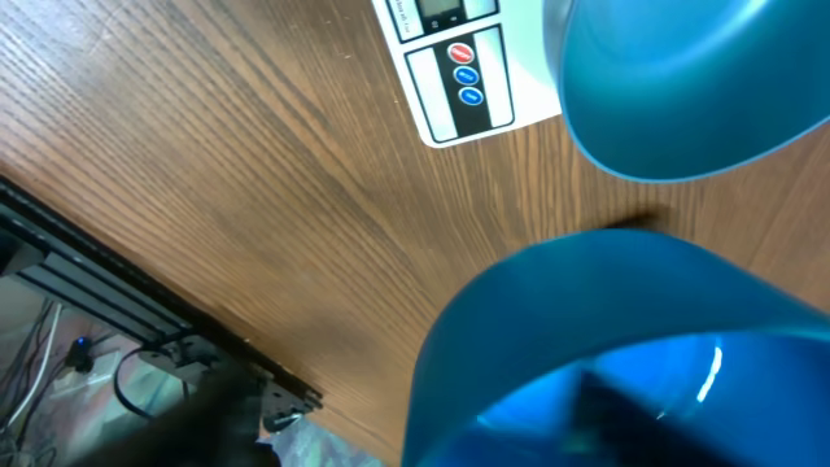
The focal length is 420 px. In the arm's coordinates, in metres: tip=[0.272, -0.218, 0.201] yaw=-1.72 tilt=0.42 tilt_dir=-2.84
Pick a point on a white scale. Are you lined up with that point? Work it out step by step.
White scale: at (464, 43)
Going straight down, the gripper lands at: (345, 21)
Offset right in the picture ≈ 0.065 m
Offset up in the picture ≈ -0.007 m
Picture right, in the arm's axes = (cos(yaw), sin(yaw)) = (cos(-1.72), sin(-1.72)) = (-0.149, -0.989)
Picture up, in the arm's axes = (-sin(yaw), cos(yaw)) = (0.989, -0.149)
Move = offset right × picture right + offset up × picture up = 0.065 × (-0.149, -0.989) + (-0.007) × (0.989, -0.149) = (-0.017, -0.063) m
Target = tip + move = (0.272, -0.218) + (-0.017, -0.063) = (0.255, -0.281) m
Distance to move = √((-0.017)² + (-0.063)²) = 0.065 m
Lined up (within 0.02 m)? 0.065 ≥ 0.02, so no
